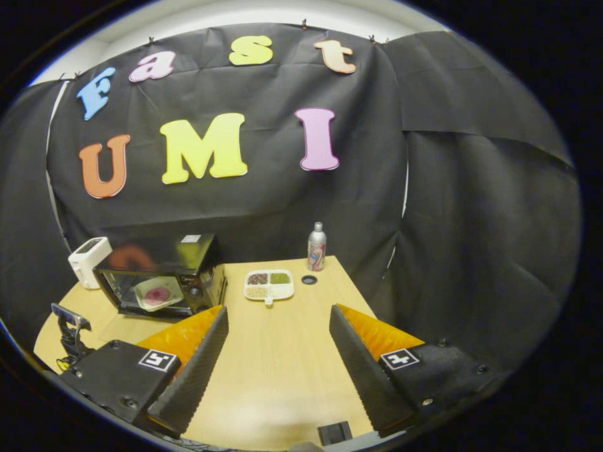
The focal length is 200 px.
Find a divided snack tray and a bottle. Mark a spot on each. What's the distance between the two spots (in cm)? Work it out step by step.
Divided snack tray: pixel (269, 284), depth ≈ 62.7 cm
Bottle: pixel (317, 239), depth ≈ 66.7 cm
Difference across the image ≈ 22.5 cm
Depth difference = 66.7 − 62.7 = 4.0 cm
Straight-line distance = √(difference across the image² + depth difference²) = √(22.5² + 4.0²) = 22.9 cm
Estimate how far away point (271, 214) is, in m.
0.823
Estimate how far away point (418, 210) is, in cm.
75.0
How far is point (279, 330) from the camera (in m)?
0.454
